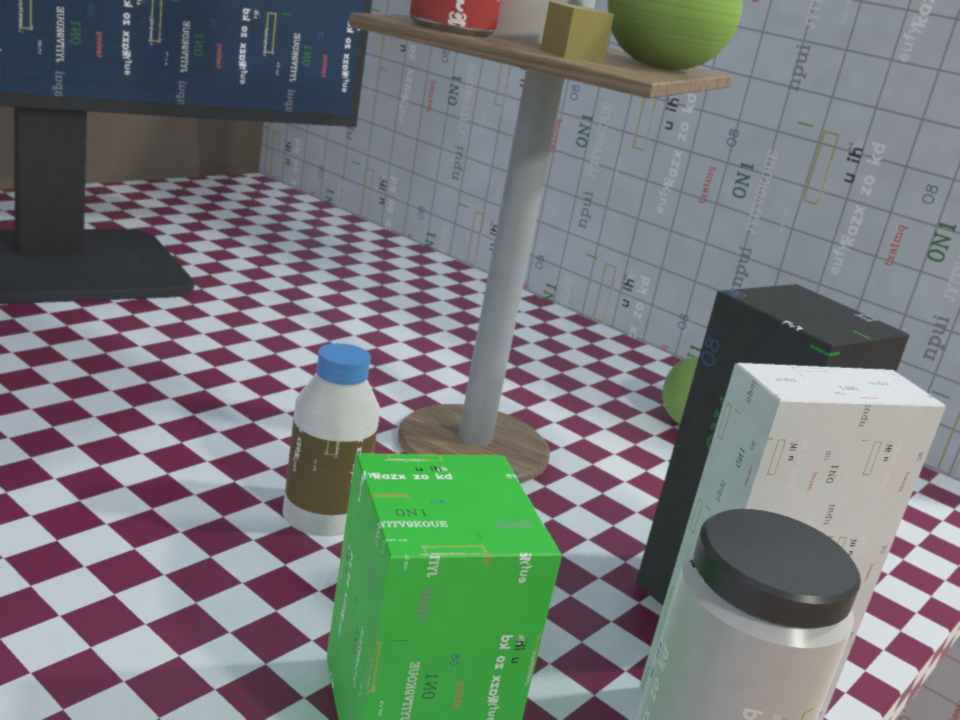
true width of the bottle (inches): 1.9
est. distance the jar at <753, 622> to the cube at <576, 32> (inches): 13.5
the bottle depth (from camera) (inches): 22.7
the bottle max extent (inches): 4.6
